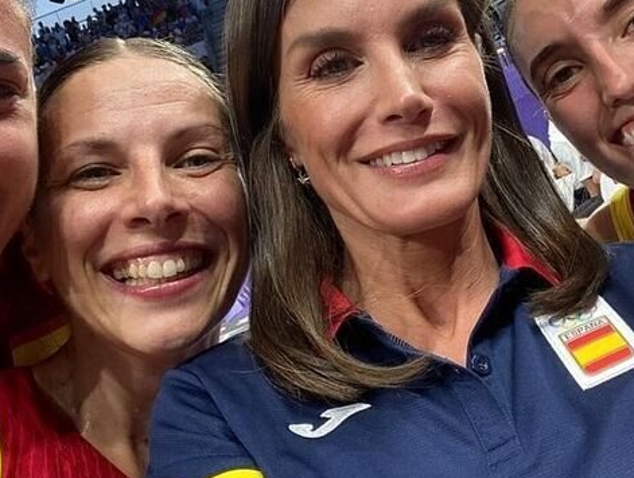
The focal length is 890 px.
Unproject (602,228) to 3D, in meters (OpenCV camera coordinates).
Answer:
(0.76, -0.03, 2.31)

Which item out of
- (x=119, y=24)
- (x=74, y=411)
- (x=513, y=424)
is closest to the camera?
(x=513, y=424)

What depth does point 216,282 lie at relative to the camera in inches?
70.5

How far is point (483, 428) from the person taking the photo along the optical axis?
4.17ft

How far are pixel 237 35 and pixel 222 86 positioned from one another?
297mm

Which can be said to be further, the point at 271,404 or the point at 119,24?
the point at 119,24

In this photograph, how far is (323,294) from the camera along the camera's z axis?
160 cm

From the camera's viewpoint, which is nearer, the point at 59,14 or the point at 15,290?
the point at 15,290

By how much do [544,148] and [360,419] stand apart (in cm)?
605

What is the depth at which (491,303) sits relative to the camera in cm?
144

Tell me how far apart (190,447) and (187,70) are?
2.83 ft

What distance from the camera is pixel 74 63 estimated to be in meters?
1.90

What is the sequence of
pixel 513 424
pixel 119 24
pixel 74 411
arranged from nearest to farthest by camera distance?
1. pixel 513 424
2. pixel 74 411
3. pixel 119 24

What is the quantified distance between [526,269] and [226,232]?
62 cm

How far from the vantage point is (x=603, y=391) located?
1.29 m

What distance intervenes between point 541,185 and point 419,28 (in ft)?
1.43

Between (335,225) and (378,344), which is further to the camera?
(335,225)

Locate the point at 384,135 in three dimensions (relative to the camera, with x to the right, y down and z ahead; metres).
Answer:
(0.11, -0.17, 1.44)

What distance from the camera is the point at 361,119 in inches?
57.3

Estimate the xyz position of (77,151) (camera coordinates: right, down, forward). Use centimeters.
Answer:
(-46, -17, 174)

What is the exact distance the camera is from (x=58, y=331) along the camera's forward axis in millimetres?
1870

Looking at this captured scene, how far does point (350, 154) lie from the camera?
149 centimetres

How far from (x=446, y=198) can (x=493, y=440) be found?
1.31 ft
